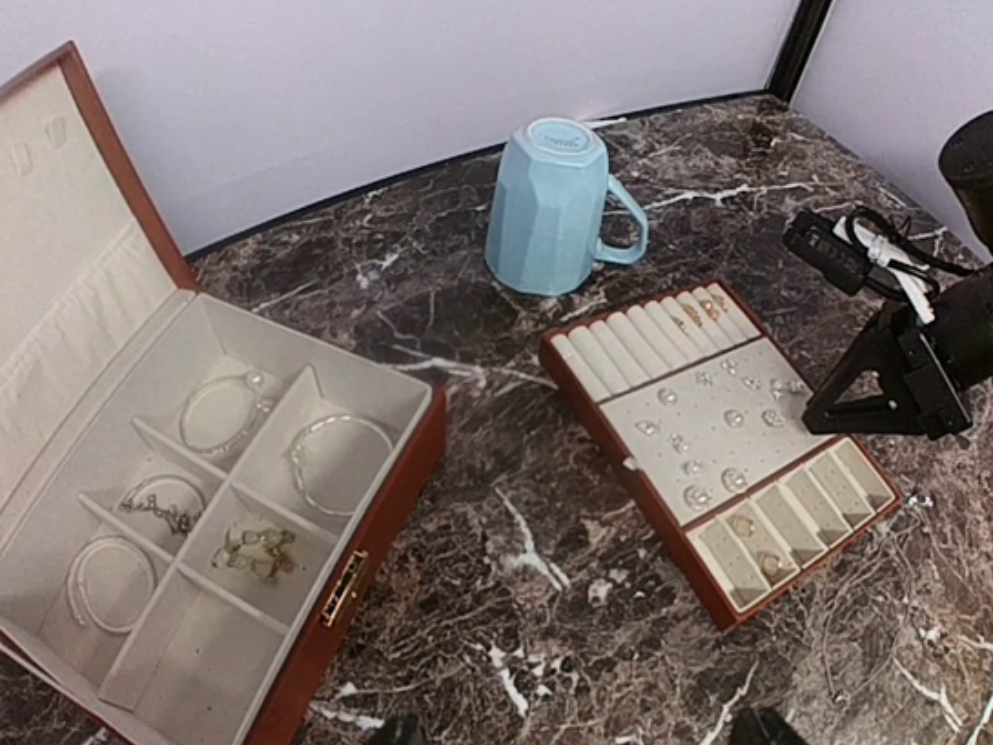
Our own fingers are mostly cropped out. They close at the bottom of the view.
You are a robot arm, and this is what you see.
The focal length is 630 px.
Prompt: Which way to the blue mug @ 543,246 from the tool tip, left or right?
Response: left

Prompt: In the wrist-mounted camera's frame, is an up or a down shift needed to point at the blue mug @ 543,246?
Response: up

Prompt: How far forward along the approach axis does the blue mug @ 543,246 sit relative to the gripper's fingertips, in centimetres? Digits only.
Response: 36.0

